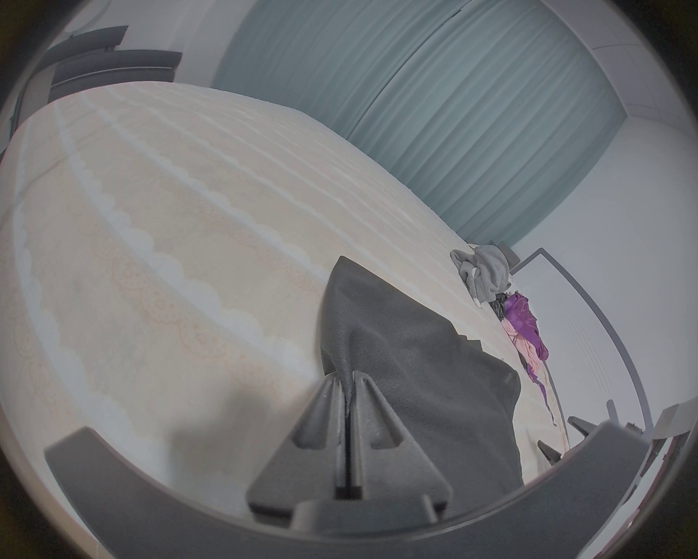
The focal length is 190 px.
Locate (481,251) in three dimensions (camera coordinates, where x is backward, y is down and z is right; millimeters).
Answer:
(-470, -81, 381)

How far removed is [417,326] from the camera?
0.172 metres

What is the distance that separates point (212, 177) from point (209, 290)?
0.426 feet

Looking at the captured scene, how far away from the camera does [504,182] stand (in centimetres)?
112.0

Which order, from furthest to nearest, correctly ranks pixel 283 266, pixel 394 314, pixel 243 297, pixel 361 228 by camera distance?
pixel 361 228, pixel 394 314, pixel 283 266, pixel 243 297

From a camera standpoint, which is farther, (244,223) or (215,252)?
(244,223)

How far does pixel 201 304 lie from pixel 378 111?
1618mm

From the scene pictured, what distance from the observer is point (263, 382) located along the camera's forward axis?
0.269 feet

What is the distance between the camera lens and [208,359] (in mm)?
73

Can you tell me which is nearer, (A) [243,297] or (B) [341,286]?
(A) [243,297]

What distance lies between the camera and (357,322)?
13.3cm

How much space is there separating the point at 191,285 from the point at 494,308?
0.698 metres

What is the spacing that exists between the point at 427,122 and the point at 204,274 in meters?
1.618

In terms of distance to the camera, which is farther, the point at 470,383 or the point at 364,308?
the point at 470,383

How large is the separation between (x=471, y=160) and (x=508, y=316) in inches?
49.95

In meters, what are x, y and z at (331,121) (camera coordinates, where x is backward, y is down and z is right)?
(-1.192, -1.223, -0.128)

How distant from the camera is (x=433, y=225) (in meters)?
0.699

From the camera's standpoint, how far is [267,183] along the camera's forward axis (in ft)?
0.628

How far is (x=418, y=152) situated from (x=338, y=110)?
68.9cm

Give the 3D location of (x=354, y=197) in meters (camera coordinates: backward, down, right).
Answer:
(-0.327, -0.149, 0.012)

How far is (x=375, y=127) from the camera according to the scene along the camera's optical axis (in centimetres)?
116.0

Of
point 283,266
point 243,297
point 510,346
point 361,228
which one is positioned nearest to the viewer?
point 243,297

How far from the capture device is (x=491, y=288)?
38.2 cm
